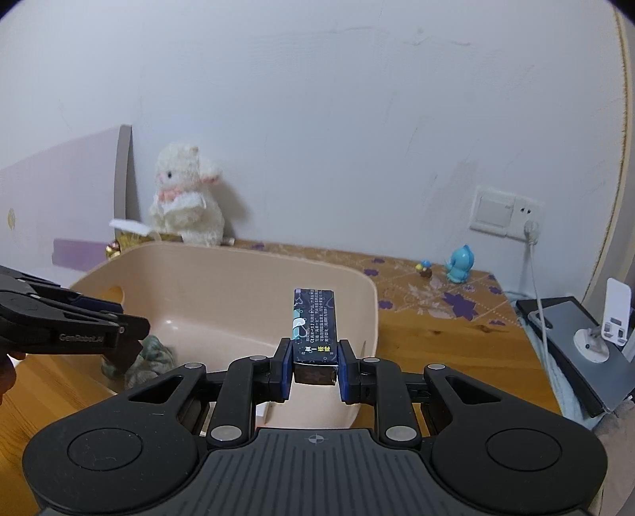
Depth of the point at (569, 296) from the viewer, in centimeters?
55.1 cm
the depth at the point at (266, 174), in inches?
22.9 in
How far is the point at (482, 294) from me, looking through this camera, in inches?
19.3 in
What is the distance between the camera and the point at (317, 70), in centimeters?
46.0 cm
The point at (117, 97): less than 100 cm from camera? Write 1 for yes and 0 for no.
1
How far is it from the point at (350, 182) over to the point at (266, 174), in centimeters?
17.4 cm
